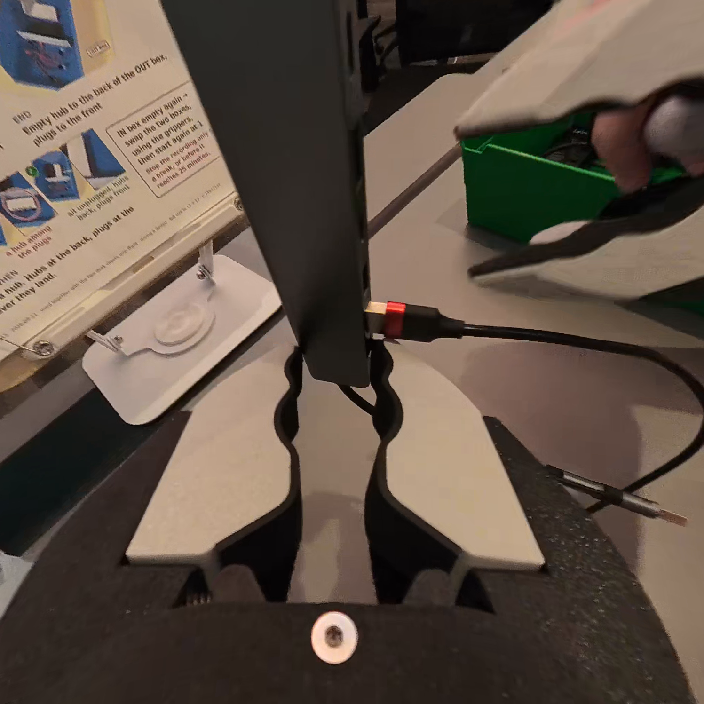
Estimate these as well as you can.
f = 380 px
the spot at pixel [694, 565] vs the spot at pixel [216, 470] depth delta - 0.17 m.
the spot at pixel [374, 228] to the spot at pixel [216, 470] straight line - 0.47 m.
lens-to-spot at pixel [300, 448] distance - 0.34 m.
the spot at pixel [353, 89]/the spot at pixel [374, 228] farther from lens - The spot at pixel [374, 228].
